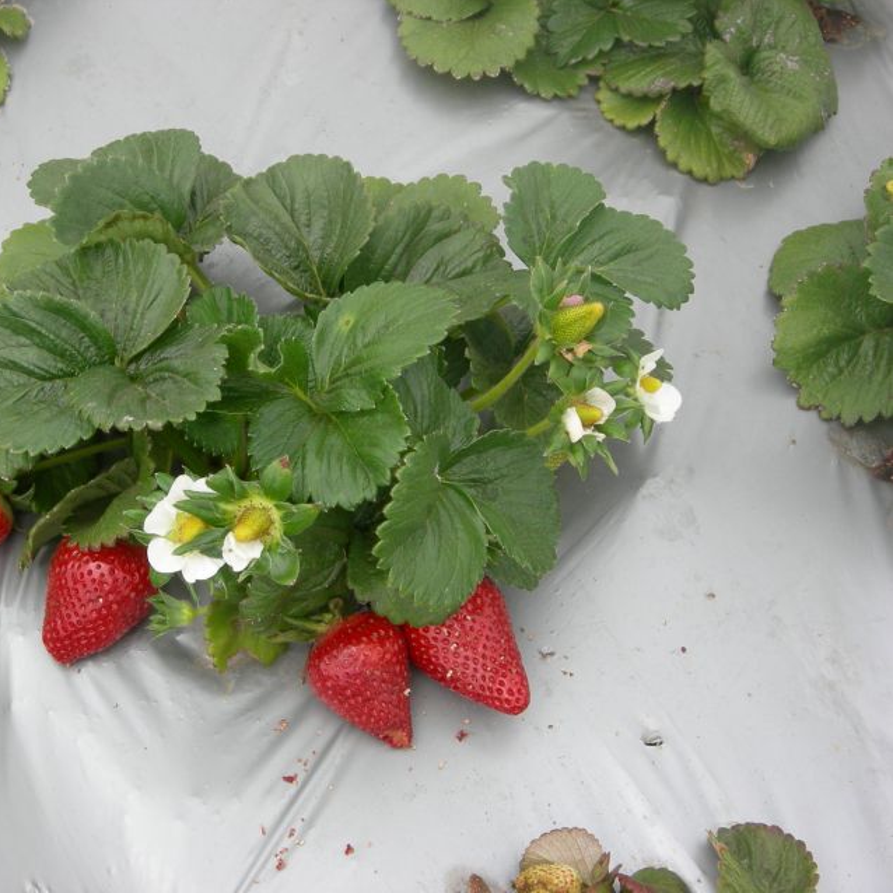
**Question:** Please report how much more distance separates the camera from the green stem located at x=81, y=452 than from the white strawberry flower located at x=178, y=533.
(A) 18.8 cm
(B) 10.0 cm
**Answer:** B

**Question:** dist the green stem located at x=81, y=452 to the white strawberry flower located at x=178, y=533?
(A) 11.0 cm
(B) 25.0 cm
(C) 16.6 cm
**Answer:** A

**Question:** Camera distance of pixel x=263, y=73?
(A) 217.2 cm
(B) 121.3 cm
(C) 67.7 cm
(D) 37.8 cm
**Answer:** C

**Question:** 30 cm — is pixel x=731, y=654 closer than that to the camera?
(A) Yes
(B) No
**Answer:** B

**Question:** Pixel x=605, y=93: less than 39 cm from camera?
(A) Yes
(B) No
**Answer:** B

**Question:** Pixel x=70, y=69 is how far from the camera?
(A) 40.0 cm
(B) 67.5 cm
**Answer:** B

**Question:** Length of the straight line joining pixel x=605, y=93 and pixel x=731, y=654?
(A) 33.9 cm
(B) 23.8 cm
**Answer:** B

